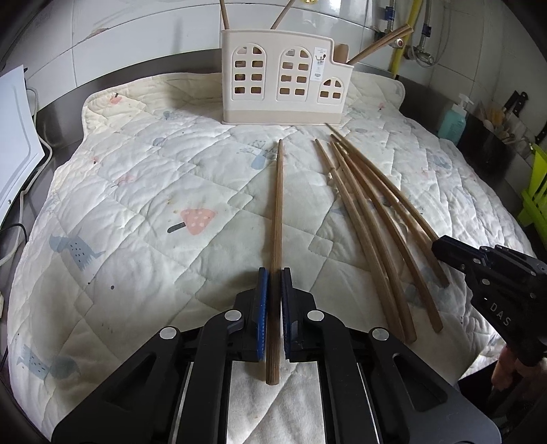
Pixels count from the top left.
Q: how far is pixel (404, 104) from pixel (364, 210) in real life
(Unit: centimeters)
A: My estimate is 55.5cm.
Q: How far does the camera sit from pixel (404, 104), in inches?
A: About 18.9in from the camera.
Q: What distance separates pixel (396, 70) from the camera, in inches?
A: Close to 15.6in.
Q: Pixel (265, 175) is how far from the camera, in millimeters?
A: 197mm.
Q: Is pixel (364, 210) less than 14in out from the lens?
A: yep
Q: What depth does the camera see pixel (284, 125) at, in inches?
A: Approximately 11.1in.
